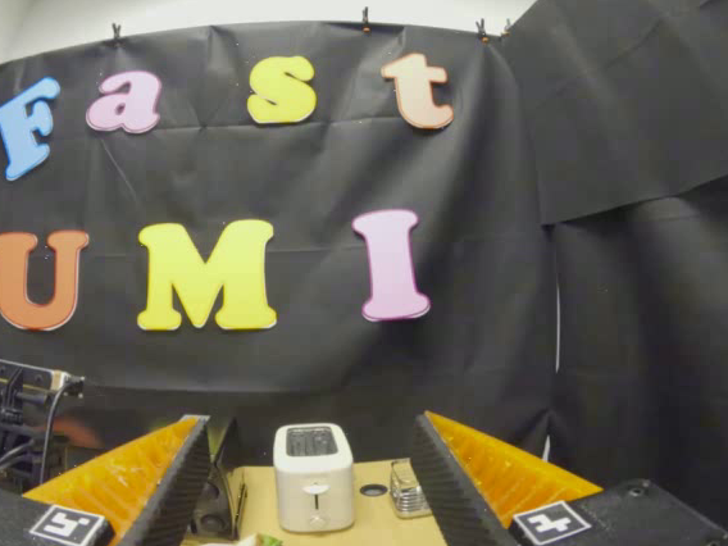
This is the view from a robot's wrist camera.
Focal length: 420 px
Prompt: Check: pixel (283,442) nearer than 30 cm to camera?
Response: no

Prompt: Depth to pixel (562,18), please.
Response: about 76.8 cm

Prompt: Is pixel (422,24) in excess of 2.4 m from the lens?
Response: no

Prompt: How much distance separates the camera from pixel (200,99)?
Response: about 96.8 cm

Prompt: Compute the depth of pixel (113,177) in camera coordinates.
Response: about 92.8 cm

